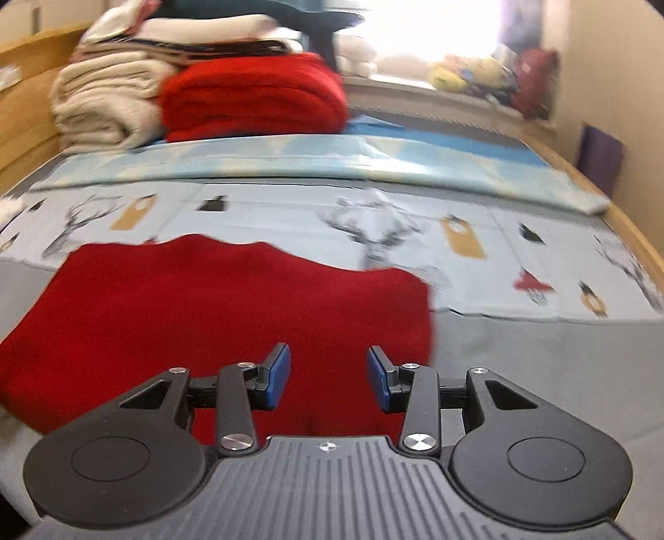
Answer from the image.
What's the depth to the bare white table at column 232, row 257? The camera can't see the bare white table from here.
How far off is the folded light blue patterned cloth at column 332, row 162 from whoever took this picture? The folded light blue patterned cloth at column 332, row 162 sits about 0.667 metres away.
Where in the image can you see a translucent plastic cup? No translucent plastic cup in view, so I can't say.
